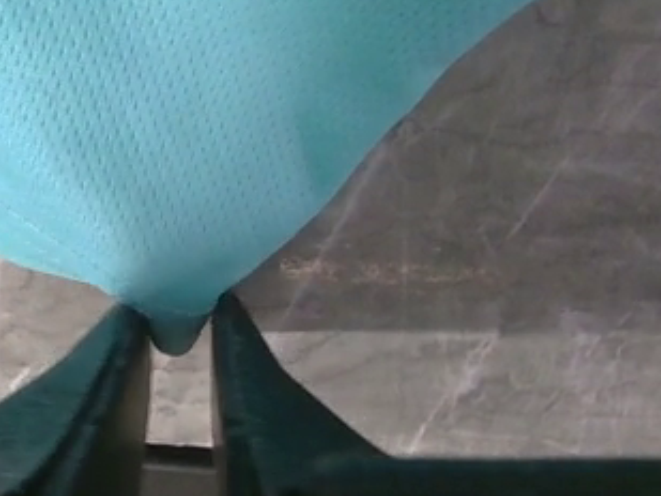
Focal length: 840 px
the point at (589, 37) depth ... 10.6 centimetres
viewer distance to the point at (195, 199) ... 12.0 centimetres
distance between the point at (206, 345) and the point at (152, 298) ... 2.2 centimetres
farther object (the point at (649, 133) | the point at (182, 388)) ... the point at (182, 388)
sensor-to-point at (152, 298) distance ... 13.7 centimetres
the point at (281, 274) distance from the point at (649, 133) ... 5.9 centimetres
